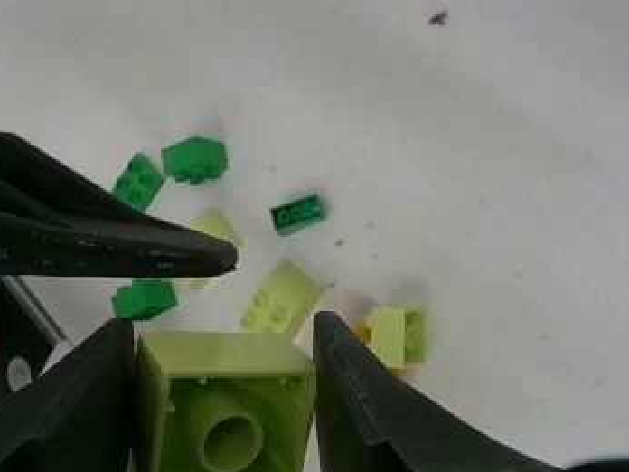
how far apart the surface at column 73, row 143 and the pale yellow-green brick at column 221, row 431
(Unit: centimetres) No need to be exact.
49 centimetres.
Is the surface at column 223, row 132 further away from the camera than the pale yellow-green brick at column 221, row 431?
Yes.
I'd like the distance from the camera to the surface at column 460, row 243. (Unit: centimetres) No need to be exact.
40 centimetres.
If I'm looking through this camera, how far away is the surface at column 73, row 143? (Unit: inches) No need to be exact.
22 inches.
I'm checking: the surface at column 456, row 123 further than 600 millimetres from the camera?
No.
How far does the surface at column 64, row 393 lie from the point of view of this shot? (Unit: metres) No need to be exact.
0.10 metres.
